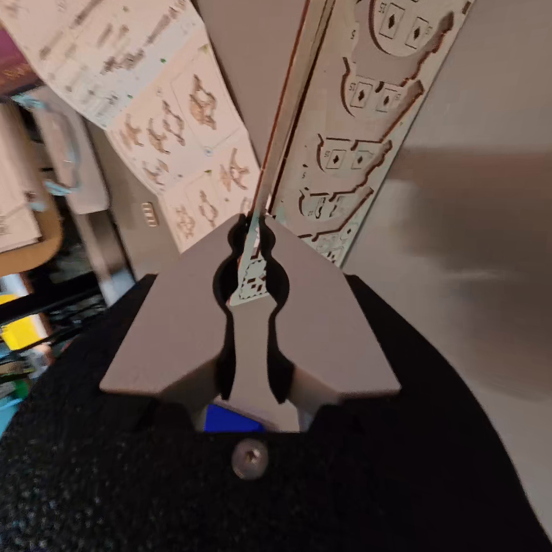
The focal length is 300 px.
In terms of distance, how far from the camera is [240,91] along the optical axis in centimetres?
22.0

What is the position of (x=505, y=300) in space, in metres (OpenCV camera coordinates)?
(0.122, 0.012, 0.175)

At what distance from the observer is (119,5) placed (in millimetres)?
218

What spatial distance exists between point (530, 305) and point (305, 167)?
0.447 feet

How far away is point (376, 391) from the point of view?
6.9 centimetres

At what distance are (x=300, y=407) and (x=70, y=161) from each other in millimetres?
531

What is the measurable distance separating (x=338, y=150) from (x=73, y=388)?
14.1 centimetres

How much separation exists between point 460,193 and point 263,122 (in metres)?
0.139

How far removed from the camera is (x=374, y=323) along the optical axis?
8.3 centimetres

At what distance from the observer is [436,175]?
0.554ft

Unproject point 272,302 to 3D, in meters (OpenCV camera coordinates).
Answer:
(-0.004, 0.024, 0.292)

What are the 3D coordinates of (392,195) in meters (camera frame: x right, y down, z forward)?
(0.070, -0.050, 0.186)

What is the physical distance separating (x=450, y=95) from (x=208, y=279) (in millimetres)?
151

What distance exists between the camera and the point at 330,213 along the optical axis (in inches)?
6.98

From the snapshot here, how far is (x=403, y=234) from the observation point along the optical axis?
192mm

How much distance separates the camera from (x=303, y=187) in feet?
0.489

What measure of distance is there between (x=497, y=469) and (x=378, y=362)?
0.082 ft

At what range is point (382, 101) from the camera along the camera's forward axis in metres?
0.142
